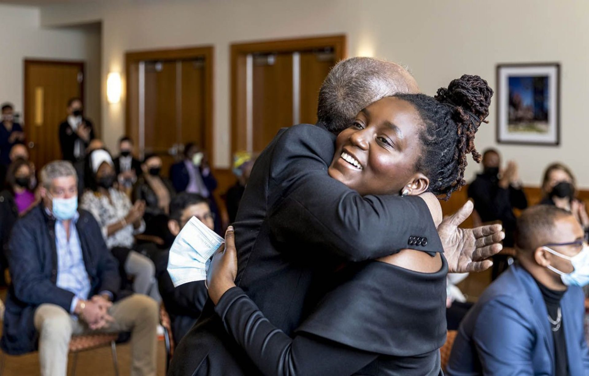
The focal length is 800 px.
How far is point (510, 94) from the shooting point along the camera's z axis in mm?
9008

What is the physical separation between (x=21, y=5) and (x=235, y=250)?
14075 millimetres

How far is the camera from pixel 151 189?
7555mm

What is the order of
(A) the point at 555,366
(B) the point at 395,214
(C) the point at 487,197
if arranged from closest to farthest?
(B) the point at 395,214 < (A) the point at 555,366 < (C) the point at 487,197

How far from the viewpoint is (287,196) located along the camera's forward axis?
1.48m

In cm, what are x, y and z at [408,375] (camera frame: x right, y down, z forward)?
(21, 35, 148)

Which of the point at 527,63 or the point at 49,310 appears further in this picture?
the point at 527,63

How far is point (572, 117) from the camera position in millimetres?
8555

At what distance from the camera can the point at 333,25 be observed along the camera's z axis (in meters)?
10.5

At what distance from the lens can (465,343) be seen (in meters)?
3.11

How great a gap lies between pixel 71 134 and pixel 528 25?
765 centimetres

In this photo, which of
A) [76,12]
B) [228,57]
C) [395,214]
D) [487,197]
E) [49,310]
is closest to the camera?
[395,214]

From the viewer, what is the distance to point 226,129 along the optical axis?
11.9 meters

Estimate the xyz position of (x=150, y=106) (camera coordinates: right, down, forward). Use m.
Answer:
(-2.40, -1.37, 13.35)

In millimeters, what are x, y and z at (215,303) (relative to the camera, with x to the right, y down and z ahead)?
(-154, 226, 1567)

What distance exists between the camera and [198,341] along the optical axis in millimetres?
1616

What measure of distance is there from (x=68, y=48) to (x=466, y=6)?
9.02m

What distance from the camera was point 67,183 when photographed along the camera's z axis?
4.71 meters

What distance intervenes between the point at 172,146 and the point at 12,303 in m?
8.72

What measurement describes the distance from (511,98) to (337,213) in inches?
318

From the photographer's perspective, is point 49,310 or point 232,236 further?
point 49,310

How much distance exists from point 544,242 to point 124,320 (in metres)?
2.44

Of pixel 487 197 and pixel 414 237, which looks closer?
pixel 414 237
